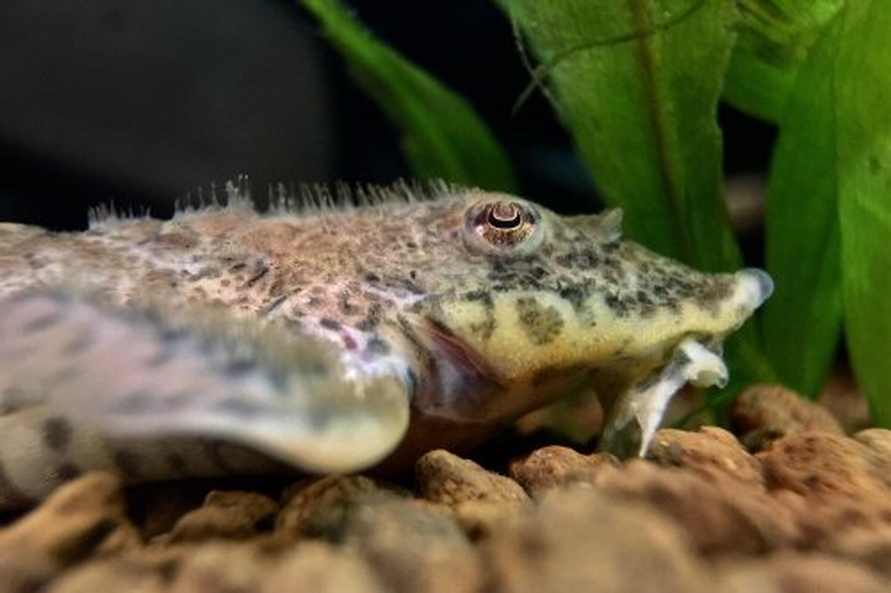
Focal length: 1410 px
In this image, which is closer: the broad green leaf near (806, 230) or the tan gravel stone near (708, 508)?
The tan gravel stone is nearer.
